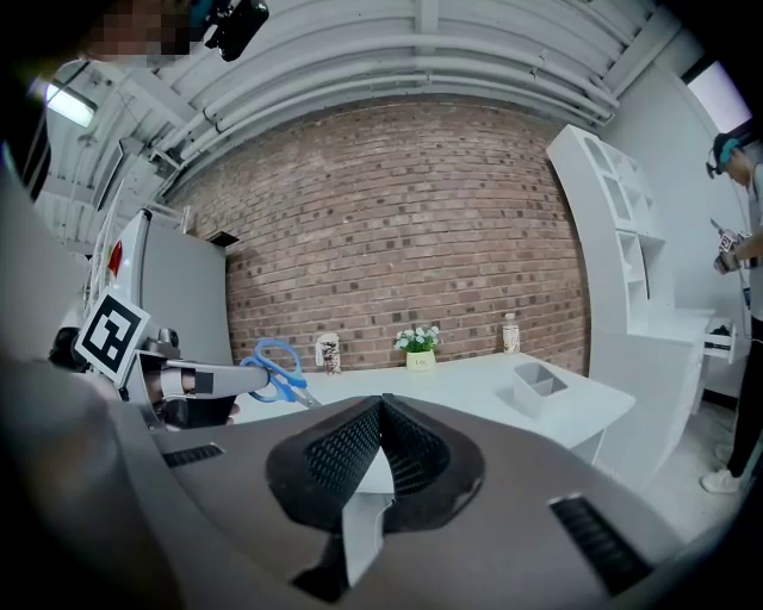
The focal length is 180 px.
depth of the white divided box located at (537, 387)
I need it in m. 0.312 m
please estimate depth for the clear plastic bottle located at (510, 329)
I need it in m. 0.695 m
